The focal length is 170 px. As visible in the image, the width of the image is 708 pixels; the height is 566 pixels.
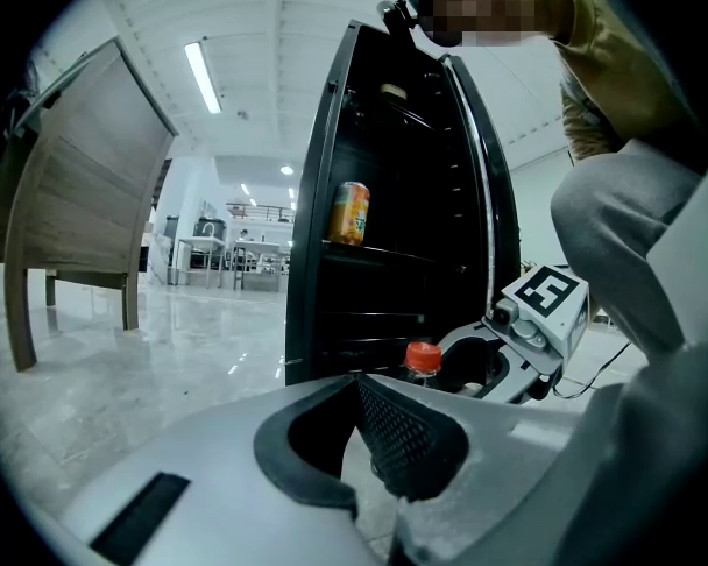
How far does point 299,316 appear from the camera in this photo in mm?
195

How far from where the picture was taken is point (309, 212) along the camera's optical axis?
0.197 meters

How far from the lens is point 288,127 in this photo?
2492mm

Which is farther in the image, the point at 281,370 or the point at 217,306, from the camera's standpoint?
the point at 217,306

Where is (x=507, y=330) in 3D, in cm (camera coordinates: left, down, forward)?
(-16.2, 5.0, 14.7)

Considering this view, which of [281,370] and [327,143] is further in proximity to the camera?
[281,370]

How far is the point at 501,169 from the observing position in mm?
284

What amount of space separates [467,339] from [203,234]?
3.958m

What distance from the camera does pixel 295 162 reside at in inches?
138.05

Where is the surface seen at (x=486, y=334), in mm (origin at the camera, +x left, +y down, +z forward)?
(-150, 59, 167)

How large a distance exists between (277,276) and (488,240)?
3010mm

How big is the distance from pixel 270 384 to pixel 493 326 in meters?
0.384

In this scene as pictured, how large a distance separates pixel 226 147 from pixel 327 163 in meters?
4.462

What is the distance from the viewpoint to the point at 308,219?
0.644 ft

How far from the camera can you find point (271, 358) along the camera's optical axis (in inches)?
16.82

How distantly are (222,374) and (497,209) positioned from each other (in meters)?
0.696

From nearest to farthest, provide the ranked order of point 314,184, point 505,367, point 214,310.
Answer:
point 505,367, point 314,184, point 214,310

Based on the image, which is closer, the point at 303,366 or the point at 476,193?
the point at 303,366

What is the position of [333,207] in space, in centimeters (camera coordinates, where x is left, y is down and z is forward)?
(3.5, -12.7, 28.3)

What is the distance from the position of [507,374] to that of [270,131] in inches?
160.69

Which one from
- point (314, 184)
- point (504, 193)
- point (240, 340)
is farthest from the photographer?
point (240, 340)

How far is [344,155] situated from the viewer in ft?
1.606

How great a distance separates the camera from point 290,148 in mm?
3041
